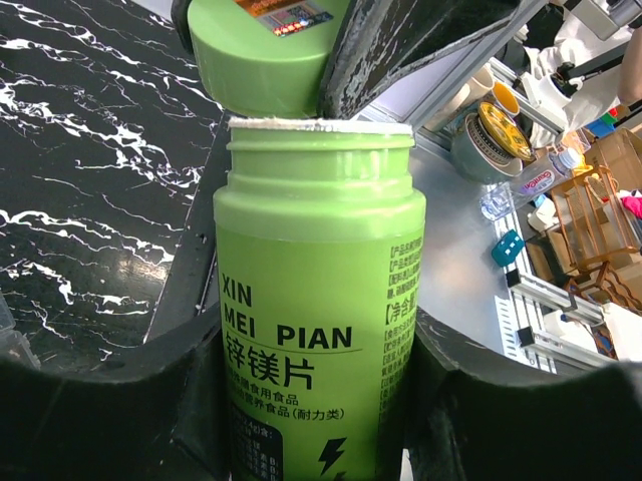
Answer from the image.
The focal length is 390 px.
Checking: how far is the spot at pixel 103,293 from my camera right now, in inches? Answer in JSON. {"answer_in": 14.2}
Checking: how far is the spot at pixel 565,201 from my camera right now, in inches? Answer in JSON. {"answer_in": 97.4}
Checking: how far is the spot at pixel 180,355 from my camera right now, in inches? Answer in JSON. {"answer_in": 3.2}
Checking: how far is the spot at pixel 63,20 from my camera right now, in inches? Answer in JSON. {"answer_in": 18.9}
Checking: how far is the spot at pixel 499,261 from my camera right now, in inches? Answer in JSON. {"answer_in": 27.9}
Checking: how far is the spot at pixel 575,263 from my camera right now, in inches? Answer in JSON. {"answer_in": 90.5}
